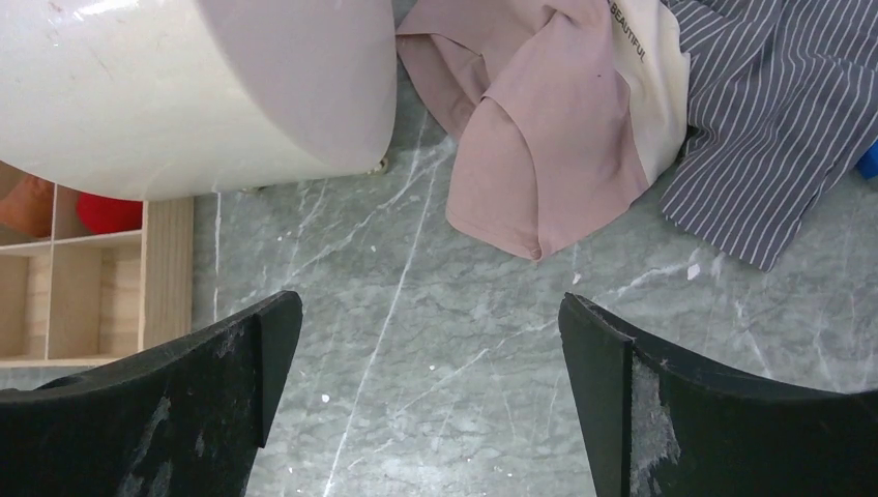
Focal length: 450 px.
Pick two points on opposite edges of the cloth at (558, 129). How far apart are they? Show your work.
Real span ≈ 17.5 cm
Opposite edges: (446, 129), (684, 129)
Span in the image = 684 − 446 = 238 px
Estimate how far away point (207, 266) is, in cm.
42.3
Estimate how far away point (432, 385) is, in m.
0.350
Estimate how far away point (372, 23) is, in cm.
29.4
